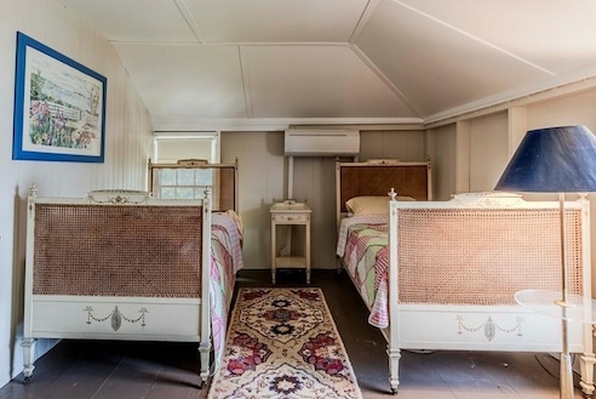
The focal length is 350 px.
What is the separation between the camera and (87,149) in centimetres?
249

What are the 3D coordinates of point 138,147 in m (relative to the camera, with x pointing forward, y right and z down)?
(3.57, -1.72, -0.56)

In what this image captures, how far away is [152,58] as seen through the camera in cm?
297

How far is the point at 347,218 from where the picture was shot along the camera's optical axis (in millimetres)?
3675

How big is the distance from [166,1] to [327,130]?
2.29m

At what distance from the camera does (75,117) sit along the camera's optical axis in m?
2.30

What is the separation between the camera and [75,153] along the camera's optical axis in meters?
2.34

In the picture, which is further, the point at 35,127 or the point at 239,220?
the point at 239,220

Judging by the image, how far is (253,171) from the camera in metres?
4.21

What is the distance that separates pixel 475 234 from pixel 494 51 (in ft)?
3.62

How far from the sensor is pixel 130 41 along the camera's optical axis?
273 cm

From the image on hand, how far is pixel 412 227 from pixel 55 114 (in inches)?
90.8

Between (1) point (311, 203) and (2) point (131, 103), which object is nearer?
(2) point (131, 103)

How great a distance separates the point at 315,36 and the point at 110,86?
1782 millimetres

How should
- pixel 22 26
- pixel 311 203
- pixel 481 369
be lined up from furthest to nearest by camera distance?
pixel 311 203
pixel 481 369
pixel 22 26

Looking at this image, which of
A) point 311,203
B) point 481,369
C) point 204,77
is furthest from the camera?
point 311,203

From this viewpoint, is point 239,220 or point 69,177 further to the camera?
point 239,220

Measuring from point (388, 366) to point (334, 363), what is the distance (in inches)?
12.7

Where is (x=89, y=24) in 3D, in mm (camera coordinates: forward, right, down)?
(2392, -1560, -1300)

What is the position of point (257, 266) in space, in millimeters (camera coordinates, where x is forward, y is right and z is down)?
(4256, -512, 804)

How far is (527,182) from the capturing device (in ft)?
5.07

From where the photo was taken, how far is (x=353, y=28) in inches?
101

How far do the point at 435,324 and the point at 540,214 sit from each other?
0.81m
